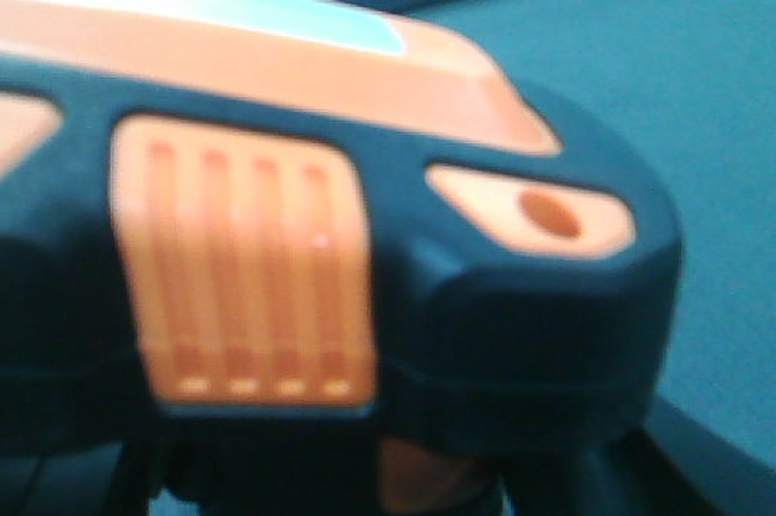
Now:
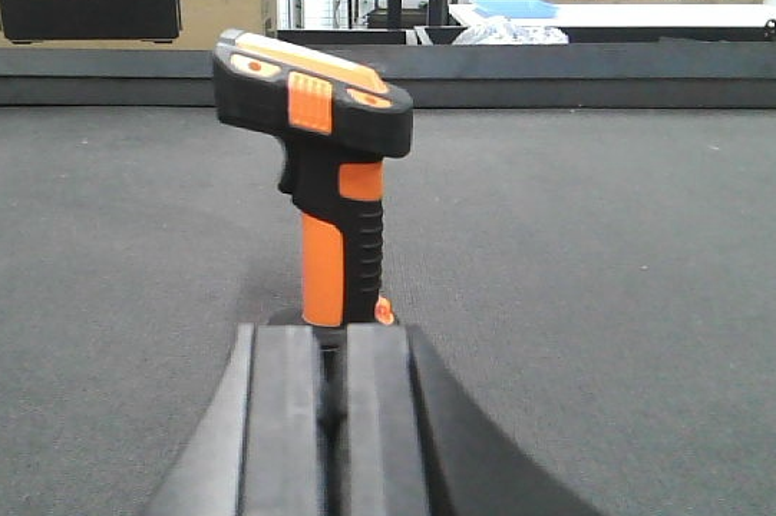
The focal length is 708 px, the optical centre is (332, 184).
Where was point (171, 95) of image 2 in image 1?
out of view
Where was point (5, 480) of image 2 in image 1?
out of view
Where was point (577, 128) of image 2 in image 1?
[570, 7]
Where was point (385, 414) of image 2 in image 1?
out of view
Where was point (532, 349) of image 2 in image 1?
out of view
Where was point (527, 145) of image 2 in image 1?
[516, 51]
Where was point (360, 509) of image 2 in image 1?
out of view
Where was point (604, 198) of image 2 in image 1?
[684, 121]
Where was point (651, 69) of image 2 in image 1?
out of view
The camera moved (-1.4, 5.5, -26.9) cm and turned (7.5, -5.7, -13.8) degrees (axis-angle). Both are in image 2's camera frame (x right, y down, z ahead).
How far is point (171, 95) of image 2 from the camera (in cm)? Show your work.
In image 1: out of view, so can't triangulate
Depth by eye ~ 99.2 cm
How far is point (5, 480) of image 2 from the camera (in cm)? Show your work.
In image 1: out of view, so can't triangulate
Depth by eye ~ 32.0 cm
